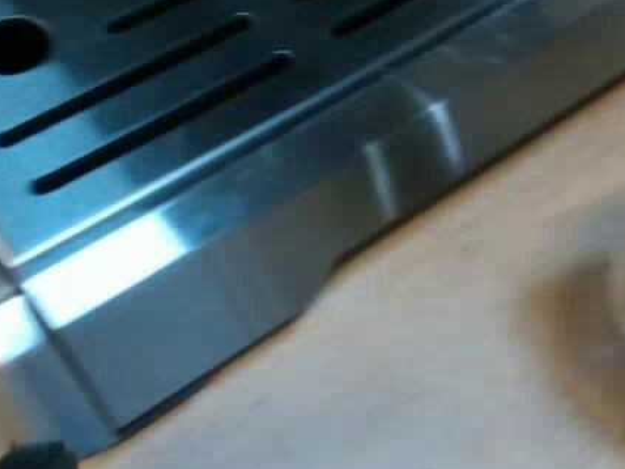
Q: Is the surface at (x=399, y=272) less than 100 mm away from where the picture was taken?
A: No.
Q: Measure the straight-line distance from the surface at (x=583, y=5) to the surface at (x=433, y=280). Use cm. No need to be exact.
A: 8 cm.
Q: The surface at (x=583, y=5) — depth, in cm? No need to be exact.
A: 23 cm.
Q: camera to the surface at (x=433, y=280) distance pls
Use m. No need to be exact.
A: 0.24 m.
